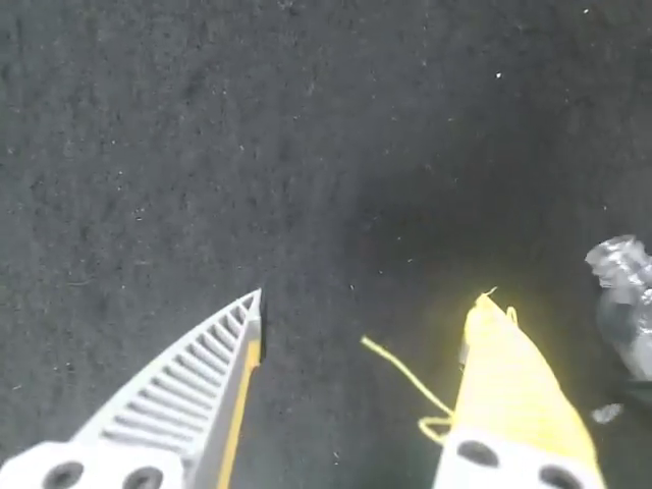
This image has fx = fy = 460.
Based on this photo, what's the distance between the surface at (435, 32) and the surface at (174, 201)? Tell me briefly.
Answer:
The surface at (174, 201) lies at a distance from the surface at (435, 32) of about 5 inches.
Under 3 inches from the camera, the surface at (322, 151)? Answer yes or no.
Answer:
no
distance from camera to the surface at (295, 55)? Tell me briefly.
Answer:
The camera sees the surface at (295, 55) at a depth of 8 inches.
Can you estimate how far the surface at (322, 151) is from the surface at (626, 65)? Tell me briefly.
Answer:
The distance of the surface at (626, 65) from the surface at (322, 151) is about 5 inches.
